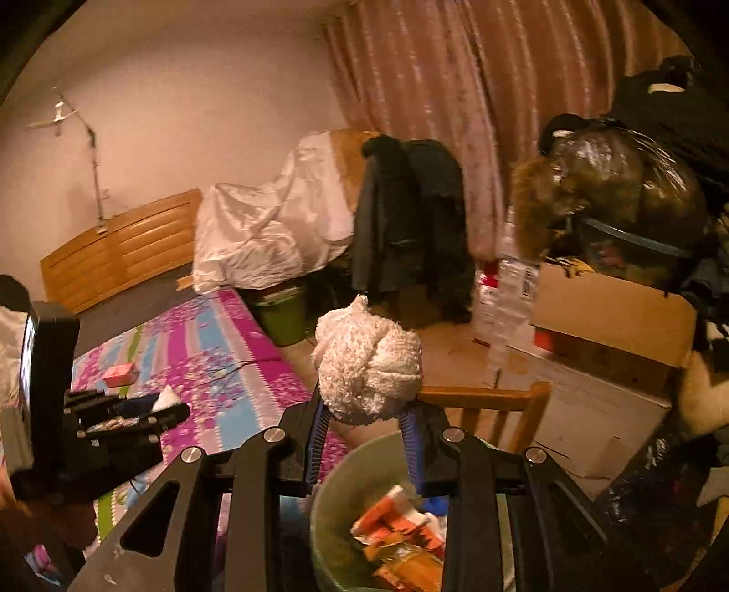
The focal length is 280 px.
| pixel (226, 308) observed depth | 90.5 cm. |
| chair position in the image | (410, 218) |
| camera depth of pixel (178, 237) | 165.3 cm. |
